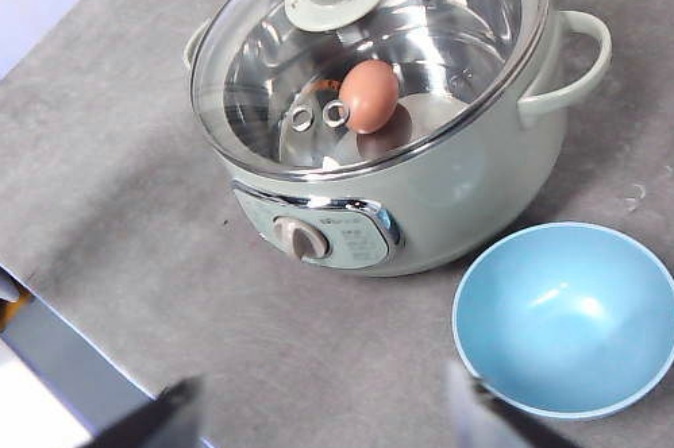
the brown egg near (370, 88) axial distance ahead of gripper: 34 centimetres
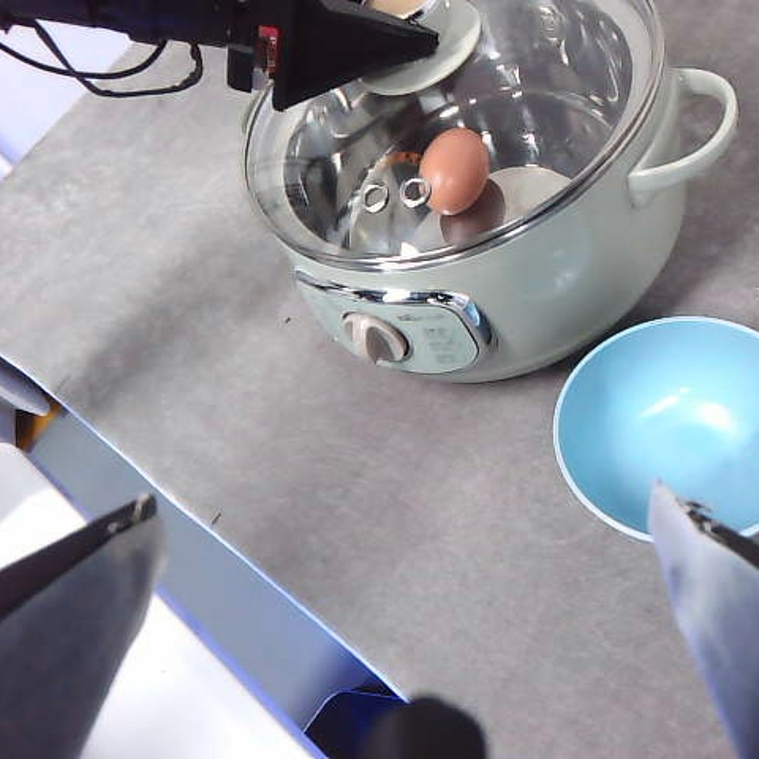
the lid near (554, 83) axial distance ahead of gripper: 37 centimetres
